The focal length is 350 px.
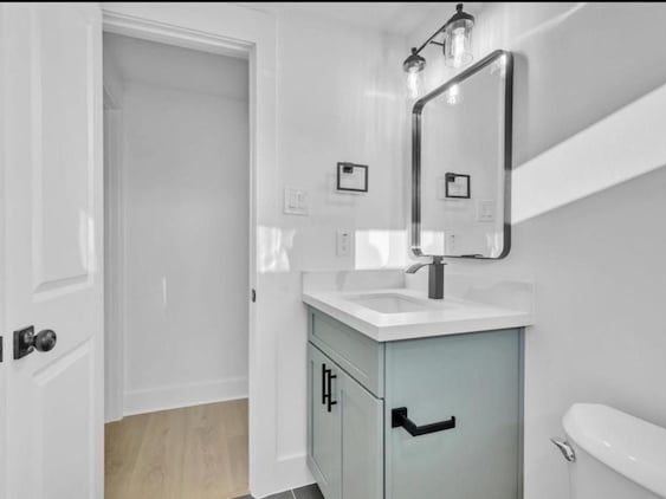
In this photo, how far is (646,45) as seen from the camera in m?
0.71

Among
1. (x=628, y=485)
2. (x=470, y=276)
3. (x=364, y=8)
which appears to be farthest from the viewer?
(x=470, y=276)

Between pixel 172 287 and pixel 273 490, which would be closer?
pixel 273 490

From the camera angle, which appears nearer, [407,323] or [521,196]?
[407,323]

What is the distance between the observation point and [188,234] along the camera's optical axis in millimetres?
2146

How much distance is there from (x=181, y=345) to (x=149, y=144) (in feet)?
4.53

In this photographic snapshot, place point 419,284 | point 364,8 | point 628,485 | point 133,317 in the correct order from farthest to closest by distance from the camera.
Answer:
point 133,317 > point 419,284 > point 628,485 > point 364,8

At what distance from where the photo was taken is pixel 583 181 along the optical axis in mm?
886

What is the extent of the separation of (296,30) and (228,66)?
0.17 m

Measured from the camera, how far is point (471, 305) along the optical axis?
1.19 meters

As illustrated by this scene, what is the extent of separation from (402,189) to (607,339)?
3.20 ft

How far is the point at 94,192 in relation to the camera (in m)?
0.44

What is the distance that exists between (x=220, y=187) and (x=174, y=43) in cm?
192

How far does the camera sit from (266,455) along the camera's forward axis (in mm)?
1401

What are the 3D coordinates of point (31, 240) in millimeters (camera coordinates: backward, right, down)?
(-503, -431, -13)

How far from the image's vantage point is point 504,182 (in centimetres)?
112

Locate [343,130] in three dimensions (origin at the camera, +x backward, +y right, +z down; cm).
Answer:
(-148, 4, -50)

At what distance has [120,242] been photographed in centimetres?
154

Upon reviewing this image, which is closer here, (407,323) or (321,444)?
(407,323)

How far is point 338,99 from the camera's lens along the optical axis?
142 cm

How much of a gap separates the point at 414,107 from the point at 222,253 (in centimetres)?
142

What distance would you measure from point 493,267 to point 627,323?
0.41 m

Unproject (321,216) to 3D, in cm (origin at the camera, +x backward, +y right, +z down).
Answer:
(-148, -5, -14)
